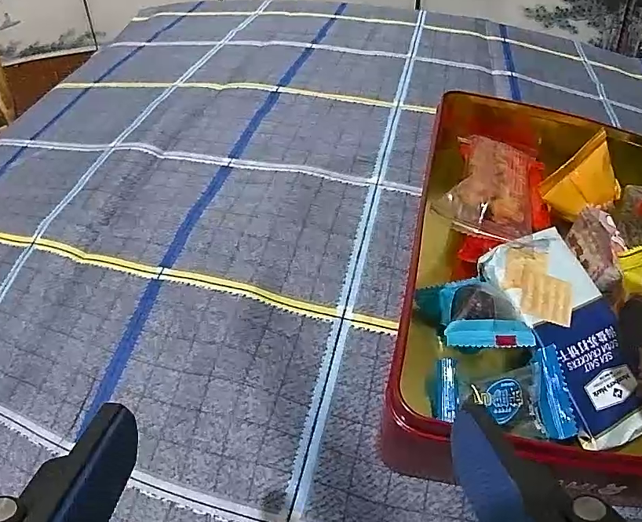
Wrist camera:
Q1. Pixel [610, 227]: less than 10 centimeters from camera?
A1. nope

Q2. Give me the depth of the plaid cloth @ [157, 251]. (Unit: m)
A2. about 0.272 meters

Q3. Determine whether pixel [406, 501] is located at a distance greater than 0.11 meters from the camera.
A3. yep

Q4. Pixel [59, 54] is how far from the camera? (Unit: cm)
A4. about 134.7 centimeters

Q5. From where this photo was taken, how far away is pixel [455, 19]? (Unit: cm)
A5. about 55.0 centimeters

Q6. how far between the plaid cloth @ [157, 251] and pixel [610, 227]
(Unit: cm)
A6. about 26.2 centimeters

